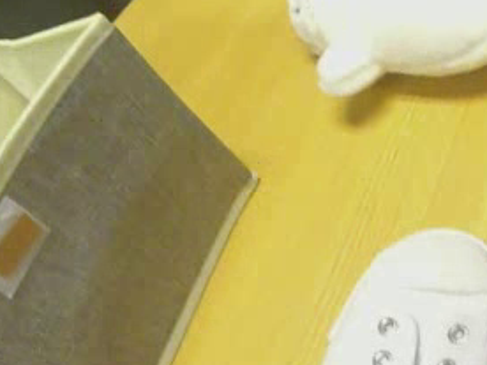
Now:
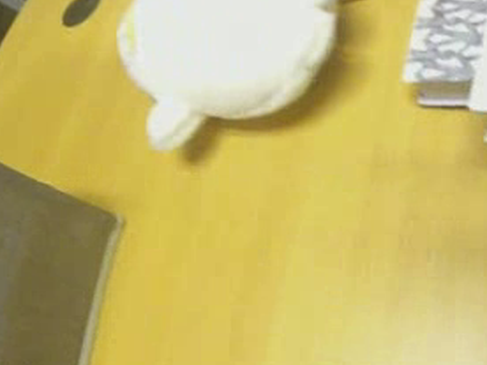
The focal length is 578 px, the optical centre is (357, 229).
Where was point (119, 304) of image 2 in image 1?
[238, 271]
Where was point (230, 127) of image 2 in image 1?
[405, 90]
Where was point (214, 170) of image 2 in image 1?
[379, 134]
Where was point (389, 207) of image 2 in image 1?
out of view
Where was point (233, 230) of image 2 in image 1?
[405, 195]
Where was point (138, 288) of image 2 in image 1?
[268, 254]
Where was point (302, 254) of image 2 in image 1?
out of view
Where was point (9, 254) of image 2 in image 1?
[126, 175]
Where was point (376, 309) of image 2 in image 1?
out of view
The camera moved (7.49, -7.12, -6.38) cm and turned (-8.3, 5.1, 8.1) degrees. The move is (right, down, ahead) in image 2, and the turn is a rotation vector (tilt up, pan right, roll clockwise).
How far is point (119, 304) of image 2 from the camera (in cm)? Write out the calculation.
Match in image 1: (238, 271)
Lens distortion: too large to triangulate
Depth ≈ 39.7 cm
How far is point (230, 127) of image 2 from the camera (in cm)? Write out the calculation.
Match in image 1: (405, 90)
Lens distortion: too large to triangulate
Depth ≈ 41.3 cm
